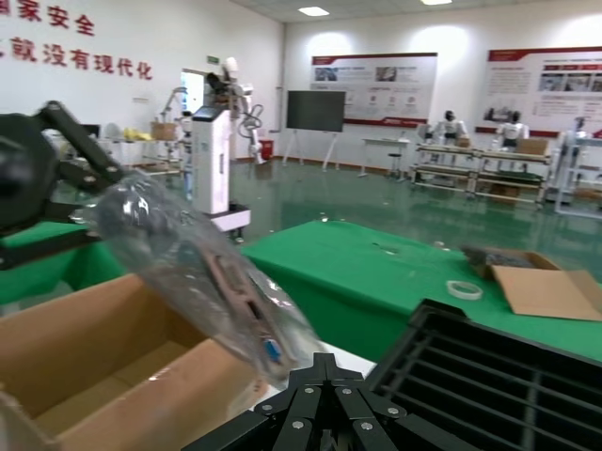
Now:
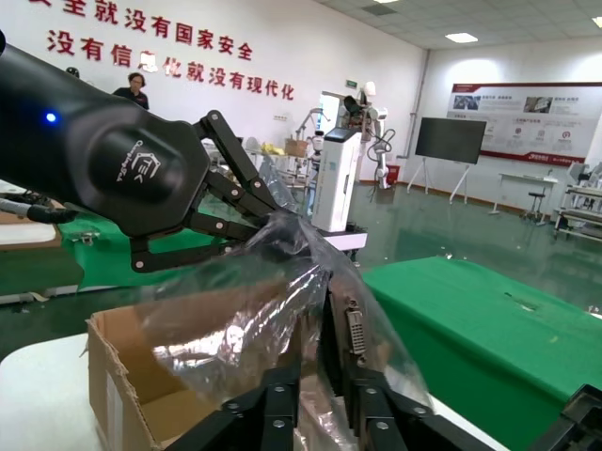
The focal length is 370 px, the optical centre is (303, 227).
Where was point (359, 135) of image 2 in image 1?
[228, 113]
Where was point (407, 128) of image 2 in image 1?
[275, 102]
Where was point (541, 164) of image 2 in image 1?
[395, 128]
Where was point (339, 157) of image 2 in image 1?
[210, 137]
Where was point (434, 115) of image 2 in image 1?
[298, 87]
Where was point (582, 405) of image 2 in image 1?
[423, 314]
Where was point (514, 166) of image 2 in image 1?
[374, 131]
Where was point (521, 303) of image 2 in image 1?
[386, 249]
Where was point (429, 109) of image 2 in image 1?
[293, 82]
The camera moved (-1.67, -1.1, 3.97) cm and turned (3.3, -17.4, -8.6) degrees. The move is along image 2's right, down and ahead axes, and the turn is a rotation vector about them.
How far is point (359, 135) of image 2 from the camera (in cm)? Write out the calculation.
Match in image 1: (228, 113)
Lens distortion: small
With the camera's turn undone = (228, 113) rotated by (-3.3, 17.4, 8.6) degrees = (357, 136)
Parallax in x = 357 − 359 = -2 px, too small to triangulate
Depth ≈ 316.1 cm
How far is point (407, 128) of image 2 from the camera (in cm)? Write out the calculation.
Match in image 1: (275, 102)
Lens distortion: small
With the camera's turn undone = (275, 102) rotated by (-3.3, 17.4, 8.6) degrees = (406, 128)
Parallax in x = 406 − 407 = -1 px, too small to triangulate
Depth ≈ 789.7 cm
